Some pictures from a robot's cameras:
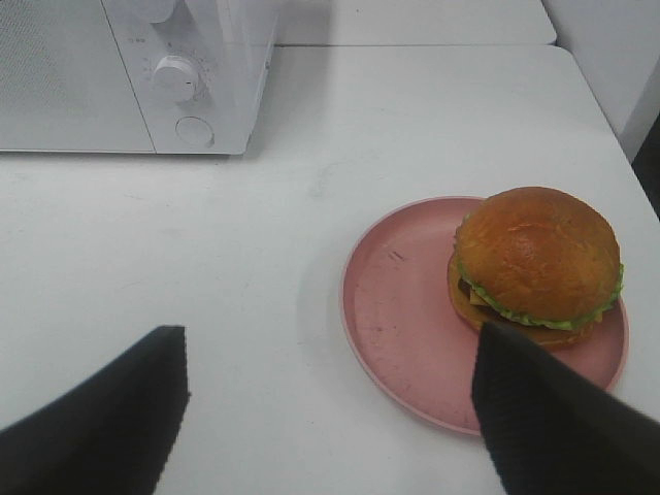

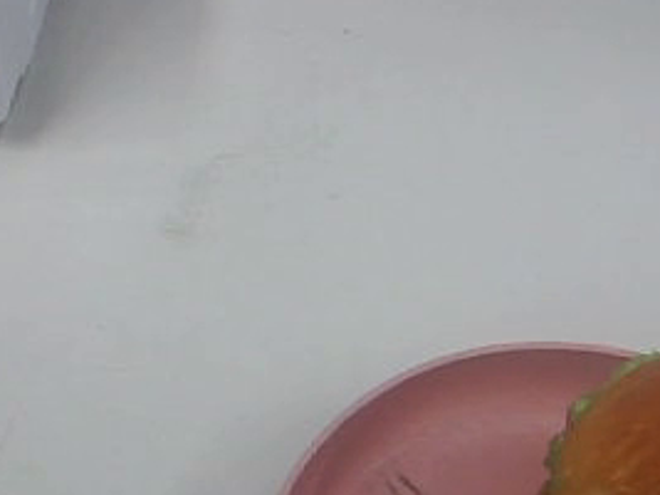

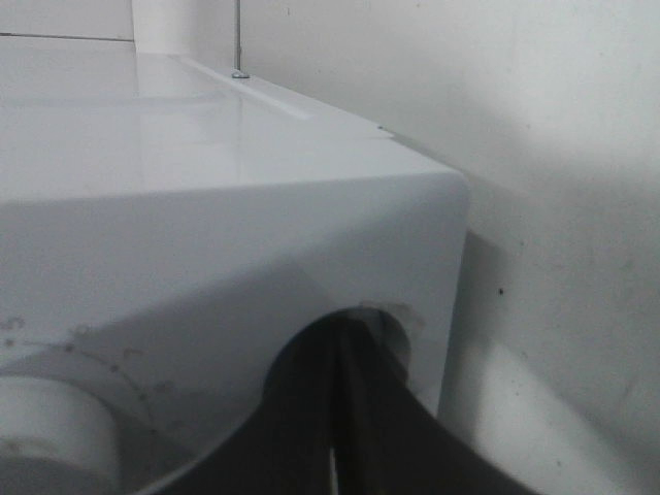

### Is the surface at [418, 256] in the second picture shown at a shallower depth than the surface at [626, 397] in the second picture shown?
No

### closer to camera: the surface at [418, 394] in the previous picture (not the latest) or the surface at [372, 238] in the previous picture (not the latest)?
I'd say the surface at [418, 394] in the previous picture (not the latest).

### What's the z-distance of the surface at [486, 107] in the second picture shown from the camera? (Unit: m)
Maybe 0.569 metres.

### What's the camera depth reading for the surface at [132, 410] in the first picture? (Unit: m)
0.089 metres.

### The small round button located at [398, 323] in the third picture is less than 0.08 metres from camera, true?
No

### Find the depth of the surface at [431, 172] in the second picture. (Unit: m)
0.536 metres or so.

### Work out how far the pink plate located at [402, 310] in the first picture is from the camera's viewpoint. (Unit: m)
It's roughly 0.413 metres from the lens.

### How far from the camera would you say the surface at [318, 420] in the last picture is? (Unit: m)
0.078 metres or so.

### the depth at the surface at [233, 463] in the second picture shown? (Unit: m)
Somewhere near 0.420 metres.

